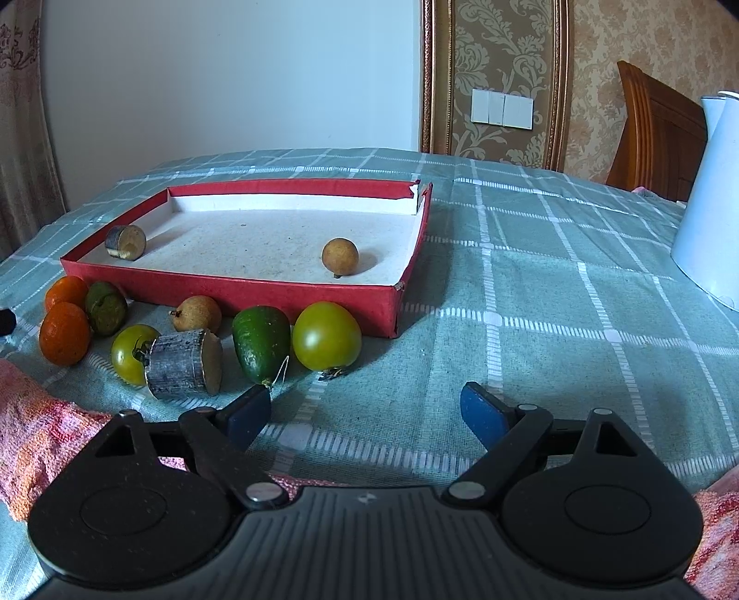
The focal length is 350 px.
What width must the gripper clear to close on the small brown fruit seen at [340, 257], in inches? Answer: 1.1
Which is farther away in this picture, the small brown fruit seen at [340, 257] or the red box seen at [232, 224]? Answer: red box
